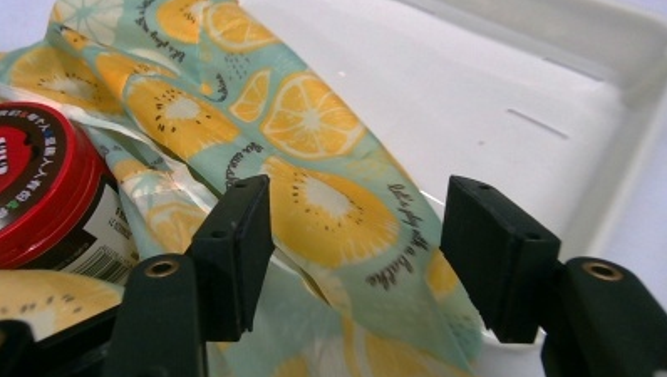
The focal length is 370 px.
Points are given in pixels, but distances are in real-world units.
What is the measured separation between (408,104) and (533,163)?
7.7cm

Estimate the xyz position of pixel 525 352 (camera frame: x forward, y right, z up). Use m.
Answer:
(0.154, 0.081, -0.069)

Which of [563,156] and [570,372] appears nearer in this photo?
[570,372]

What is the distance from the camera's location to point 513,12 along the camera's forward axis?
0.784 feet

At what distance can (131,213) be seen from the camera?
143mm

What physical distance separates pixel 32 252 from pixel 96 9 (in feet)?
0.545

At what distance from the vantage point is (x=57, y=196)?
12.1 centimetres

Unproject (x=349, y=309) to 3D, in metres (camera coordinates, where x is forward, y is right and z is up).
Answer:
(0.127, 0.006, -0.042)

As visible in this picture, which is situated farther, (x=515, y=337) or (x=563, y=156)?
(x=563, y=156)

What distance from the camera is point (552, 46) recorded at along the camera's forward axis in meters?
0.238

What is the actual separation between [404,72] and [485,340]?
16.2 centimetres

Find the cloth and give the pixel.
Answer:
(332, 208)

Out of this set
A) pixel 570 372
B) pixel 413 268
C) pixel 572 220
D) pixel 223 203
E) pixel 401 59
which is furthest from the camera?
pixel 401 59

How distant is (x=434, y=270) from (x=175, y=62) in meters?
0.174

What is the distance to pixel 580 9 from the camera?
0.706 feet

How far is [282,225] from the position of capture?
0.149m

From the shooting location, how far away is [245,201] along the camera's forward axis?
8.5 centimetres

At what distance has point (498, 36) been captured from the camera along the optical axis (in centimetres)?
24.9
